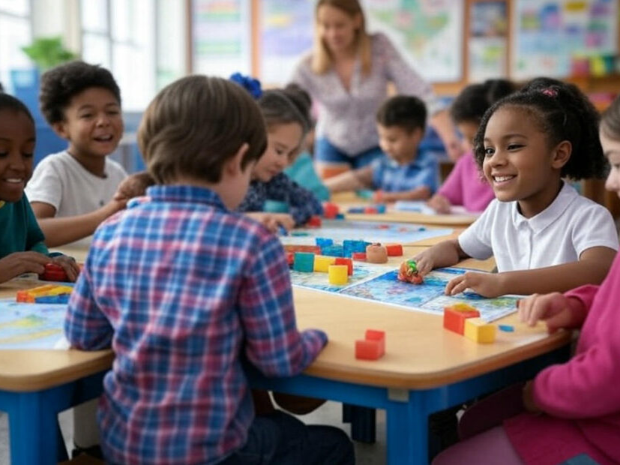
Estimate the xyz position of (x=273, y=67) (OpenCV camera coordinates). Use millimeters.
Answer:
(-355, -1591, 8144)

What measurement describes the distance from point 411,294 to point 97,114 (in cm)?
139

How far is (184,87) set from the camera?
1320 millimetres

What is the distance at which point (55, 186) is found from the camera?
255cm

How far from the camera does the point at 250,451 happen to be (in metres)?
1.27

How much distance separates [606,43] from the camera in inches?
292

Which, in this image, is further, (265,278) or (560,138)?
(560,138)

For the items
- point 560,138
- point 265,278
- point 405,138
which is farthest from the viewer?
point 405,138

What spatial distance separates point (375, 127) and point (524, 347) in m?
3.08

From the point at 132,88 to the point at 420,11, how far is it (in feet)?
9.20

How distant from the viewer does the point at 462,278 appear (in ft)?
5.44

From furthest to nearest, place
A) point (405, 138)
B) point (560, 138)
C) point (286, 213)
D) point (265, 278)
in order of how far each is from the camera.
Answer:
point (405, 138)
point (286, 213)
point (560, 138)
point (265, 278)

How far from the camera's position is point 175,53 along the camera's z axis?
7726 millimetres

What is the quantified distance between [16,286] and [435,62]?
654 cm

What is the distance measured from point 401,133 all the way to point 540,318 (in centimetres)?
257

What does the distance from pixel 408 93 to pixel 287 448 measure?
314 cm

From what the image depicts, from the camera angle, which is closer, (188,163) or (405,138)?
(188,163)

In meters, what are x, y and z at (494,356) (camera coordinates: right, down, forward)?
(0.27, 0.18, 1.25)

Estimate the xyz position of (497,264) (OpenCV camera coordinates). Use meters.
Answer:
(0.45, 0.08, 2.03)

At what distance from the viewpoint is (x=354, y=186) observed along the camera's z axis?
404cm

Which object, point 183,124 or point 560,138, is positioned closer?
point 183,124

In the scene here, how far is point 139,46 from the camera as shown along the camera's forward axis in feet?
22.7

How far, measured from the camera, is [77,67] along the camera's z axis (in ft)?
8.75
